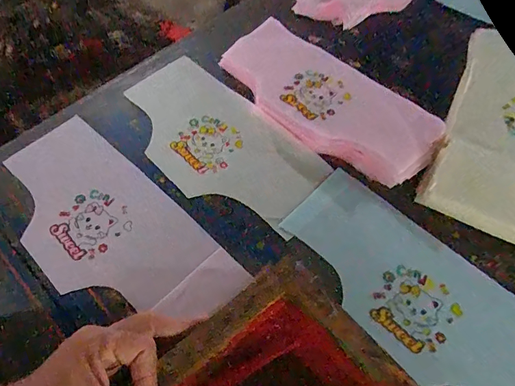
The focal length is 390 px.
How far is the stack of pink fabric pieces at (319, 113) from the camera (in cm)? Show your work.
Edge pixels: (230, 47), (427, 165)
Physical size ≈ 30.1 cm
Size in pixels = √((427 - 230)² + (165 - 47)²) = 230 px
Depth = focal length · physical size / size in pixels = 390 · 30.1 / 230 = 51.0 cm
